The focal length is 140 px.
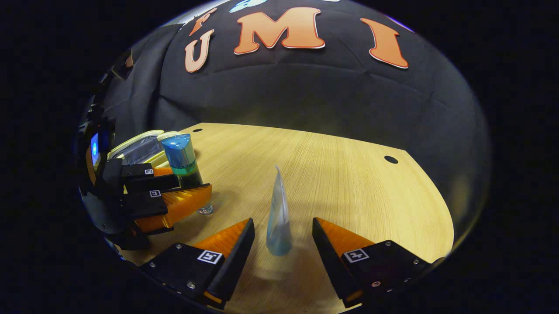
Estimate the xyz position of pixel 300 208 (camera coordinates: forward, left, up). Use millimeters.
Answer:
(220, -31, -88)

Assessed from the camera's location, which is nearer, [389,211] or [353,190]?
[389,211]

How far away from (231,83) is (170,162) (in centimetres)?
50.9

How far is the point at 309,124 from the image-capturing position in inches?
20.20

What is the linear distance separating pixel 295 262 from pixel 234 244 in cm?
9.7

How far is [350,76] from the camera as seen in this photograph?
0.330m

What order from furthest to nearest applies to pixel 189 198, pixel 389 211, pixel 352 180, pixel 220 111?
pixel 220 111
pixel 352 180
pixel 389 211
pixel 189 198

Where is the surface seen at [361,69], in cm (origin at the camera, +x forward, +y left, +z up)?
(29.3, -25.1, 33.3)

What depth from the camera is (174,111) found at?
2.129ft

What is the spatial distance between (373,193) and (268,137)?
386mm

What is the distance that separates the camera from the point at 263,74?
1.374 ft

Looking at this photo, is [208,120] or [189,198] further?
[208,120]

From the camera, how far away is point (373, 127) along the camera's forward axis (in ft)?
1.373

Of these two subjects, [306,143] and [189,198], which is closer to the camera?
[189,198]

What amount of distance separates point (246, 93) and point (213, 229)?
0.540 meters

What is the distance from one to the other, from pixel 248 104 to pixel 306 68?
28.7cm

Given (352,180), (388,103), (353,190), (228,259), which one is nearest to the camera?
(228,259)

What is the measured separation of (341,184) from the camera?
0.892 feet

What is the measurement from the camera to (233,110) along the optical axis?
572 millimetres

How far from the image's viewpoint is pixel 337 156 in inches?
14.73

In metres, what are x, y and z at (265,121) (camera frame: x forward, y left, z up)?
(0.567, 0.070, 0.190)

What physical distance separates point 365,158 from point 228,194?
0.378 m

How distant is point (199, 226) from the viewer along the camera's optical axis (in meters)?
0.170
